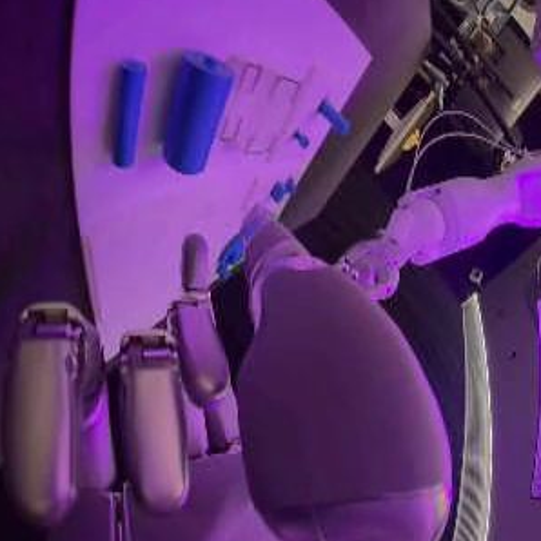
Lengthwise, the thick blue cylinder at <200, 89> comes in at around 6 centimetres.
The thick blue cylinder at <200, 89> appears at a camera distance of 11 centimetres.
